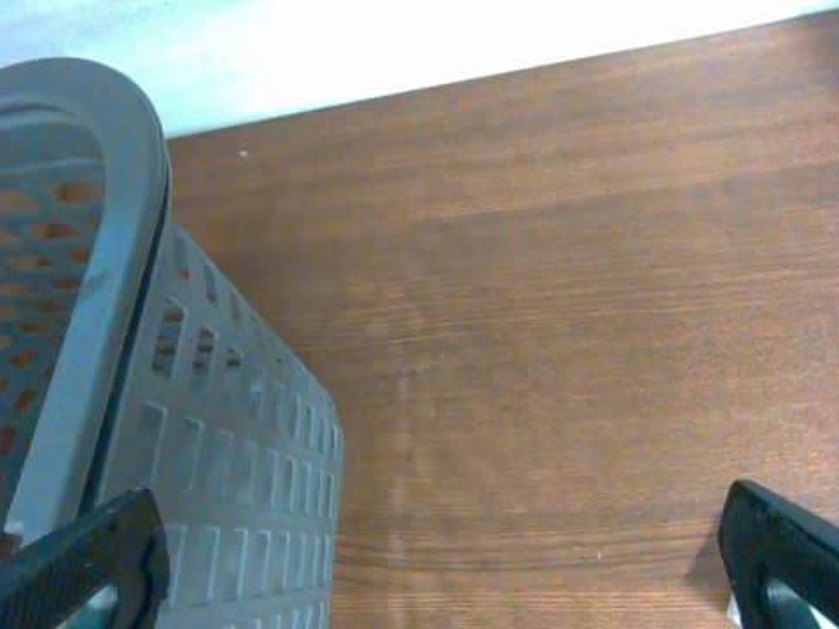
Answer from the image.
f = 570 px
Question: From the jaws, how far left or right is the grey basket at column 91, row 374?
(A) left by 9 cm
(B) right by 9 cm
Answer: (A) left by 9 cm

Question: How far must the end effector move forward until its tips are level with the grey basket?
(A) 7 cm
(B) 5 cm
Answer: (B) 5 cm

